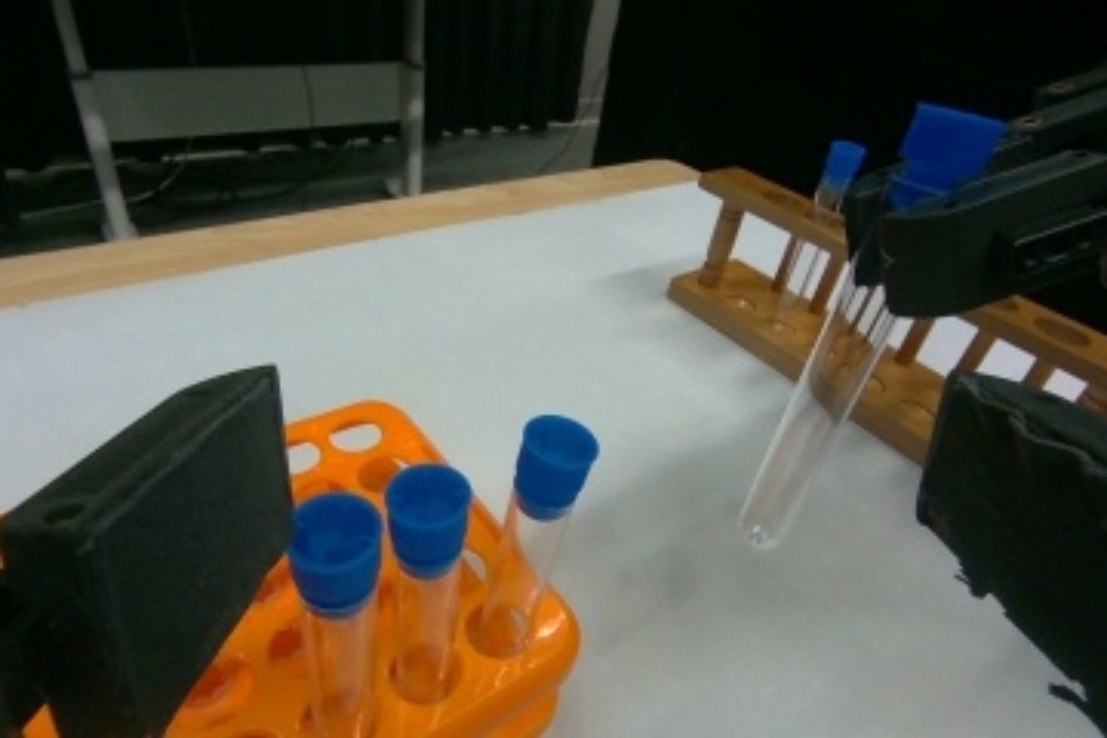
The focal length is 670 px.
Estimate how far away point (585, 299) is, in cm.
42.5
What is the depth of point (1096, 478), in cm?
6.2
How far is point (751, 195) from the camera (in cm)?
37.7
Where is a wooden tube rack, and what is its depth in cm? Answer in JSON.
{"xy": [730, 293], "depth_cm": 42.6}
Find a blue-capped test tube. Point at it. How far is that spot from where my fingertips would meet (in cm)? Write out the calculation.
Where the fingertips would meet: pixel (598, 414), depth ≈ 11.4 cm
Blue-capped test tube: pixel (561, 450), depth ≈ 14.1 cm
Ahead = object depth - fingertip depth = 14.1 - 11.4 = 2.7 cm
Right of the fingertips ≈ -0.5 cm
Down from the fingertips ≈ 0.9 cm
Total distance = sqrt(ahead^2 + right^2 + down^2) = sqrt(2.7^2 + (-0.5)^2 + 0.9^2) = 2.9 cm
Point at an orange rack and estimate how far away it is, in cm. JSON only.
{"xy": [253, 690], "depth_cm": 16.0}
